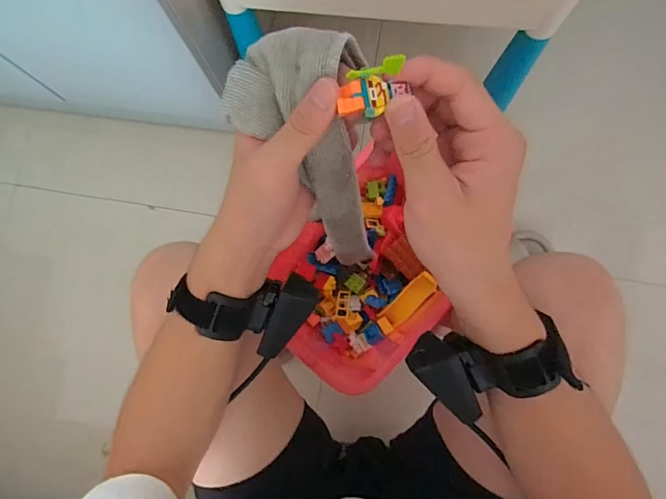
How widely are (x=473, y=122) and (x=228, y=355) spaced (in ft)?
0.766

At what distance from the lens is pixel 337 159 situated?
0.260 meters

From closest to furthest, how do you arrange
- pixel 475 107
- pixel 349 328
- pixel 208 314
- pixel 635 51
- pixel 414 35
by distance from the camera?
pixel 475 107 < pixel 208 314 < pixel 349 328 < pixel 414 35 < pixel 635 51

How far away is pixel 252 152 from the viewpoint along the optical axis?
0.239 meters

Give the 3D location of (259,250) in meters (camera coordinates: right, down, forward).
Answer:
(-0.051, 0.001, 0.277)

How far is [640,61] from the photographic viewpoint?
1243mm

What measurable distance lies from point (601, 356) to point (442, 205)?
0.209 meters

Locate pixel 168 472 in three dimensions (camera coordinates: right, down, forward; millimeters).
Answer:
(-136, 183, 326)

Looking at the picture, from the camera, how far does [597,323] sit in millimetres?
332

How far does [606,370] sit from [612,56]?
1369mm

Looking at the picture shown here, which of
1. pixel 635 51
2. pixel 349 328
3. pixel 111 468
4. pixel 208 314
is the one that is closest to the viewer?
pixel 208 314

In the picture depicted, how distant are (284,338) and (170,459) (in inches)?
5.33

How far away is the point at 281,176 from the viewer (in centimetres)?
23.1

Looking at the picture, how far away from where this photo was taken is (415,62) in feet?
0.722

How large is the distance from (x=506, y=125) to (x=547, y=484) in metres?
0.262

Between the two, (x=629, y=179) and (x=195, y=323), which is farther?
(x=629, y=179)

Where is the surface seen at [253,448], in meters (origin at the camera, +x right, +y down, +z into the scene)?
(-0.091, 0.223, 0.452)

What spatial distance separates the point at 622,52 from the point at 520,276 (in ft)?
4.338

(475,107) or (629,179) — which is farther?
(629,179)

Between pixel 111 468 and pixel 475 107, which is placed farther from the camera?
pixel 111 468

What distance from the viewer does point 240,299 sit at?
29.0cm

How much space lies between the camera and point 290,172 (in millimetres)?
232

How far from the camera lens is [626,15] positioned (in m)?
1.259
